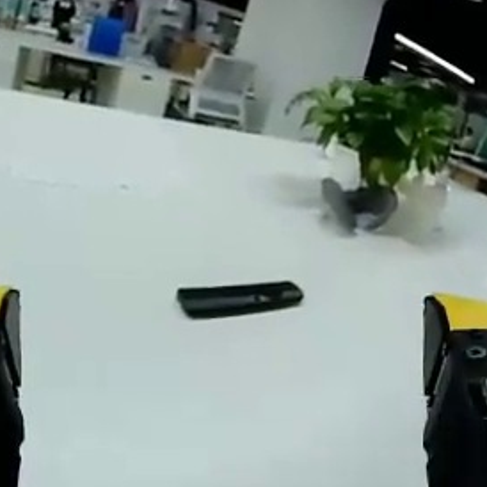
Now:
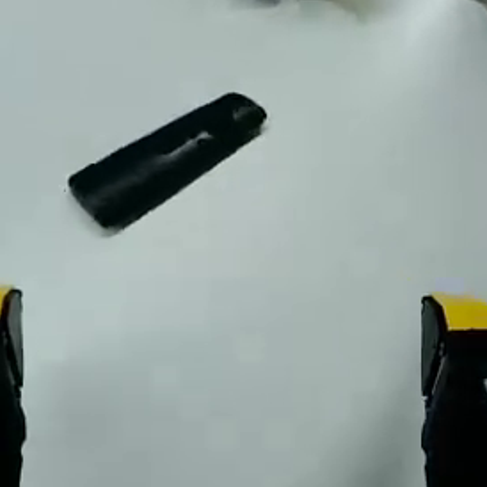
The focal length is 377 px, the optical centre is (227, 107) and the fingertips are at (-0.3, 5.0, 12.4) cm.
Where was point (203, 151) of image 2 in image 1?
[257, 303]
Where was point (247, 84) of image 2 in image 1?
[304, 281]
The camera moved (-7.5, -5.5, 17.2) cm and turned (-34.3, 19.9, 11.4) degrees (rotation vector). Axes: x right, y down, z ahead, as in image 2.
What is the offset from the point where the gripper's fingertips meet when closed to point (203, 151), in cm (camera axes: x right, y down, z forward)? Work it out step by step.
Same point in image 1: (257, 303)
Lens distortion: too large to triangulate
Estimated depth ≈ 24.6 cm
Right of the camera = (x - centre x) * depth / focal length = (203 - 227) * 24.6 / 377 = -1.6 cm
Down from the camera = (y - centre y) * depth / focal length = (151 - 107) * 24.6 / 377 = 2.9 cm
Offset = (right, down, depth) - fingertips = (-1.6, 2.9, 24.6) - (-0.3, 5.0, 12.4) = (-1.3, -2.1, 12.2) cm
Between the fingers? no
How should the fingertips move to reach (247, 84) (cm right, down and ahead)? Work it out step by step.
Same point in image 1: (304, 281)
Lens distortion: too large to triangulate
Estimated depth ≈ 33.9 cm
Right of the camera = (x - centre x) * depth / focal length = (247 - 227) * 33.9 / 377 = 1.8 cm
Down from the camera = (y - centre y) * depth / focal length = (84 - 107) * 33.9 / 377 = -2.1 cm
Offset = (right, down, depth) - fingertips = (1.8, -2.1, 33.9) - (-0.3, 5.0, 12.4) = (2.1, -7.1, 21.5) cm
Between the fingers? no
